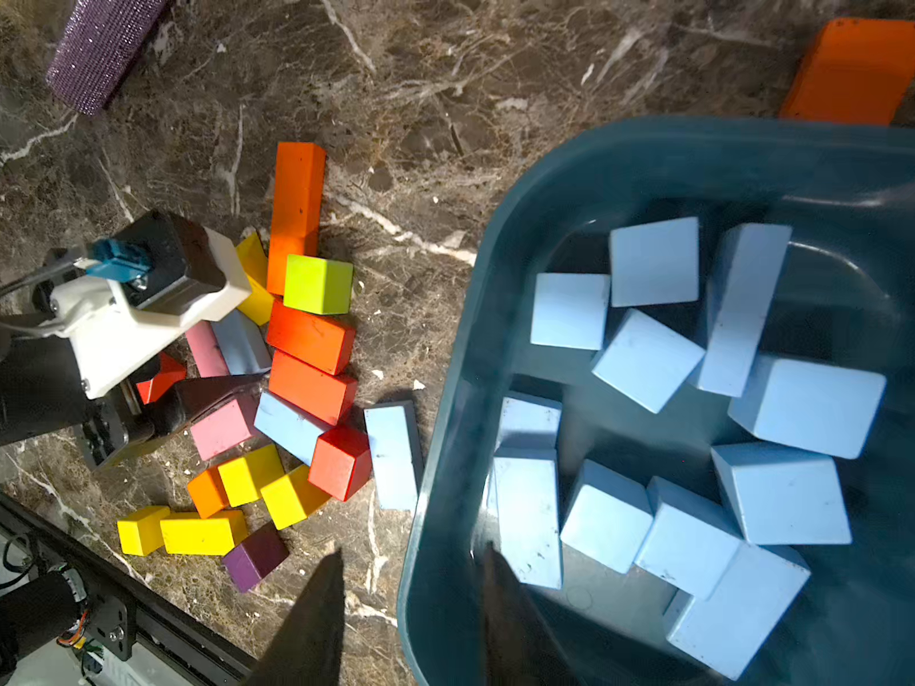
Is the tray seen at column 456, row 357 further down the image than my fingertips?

no

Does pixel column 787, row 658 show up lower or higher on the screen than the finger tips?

lower

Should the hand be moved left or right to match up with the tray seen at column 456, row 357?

right

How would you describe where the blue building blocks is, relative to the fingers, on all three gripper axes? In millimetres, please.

right by 97 / up by 49 / forward by 91

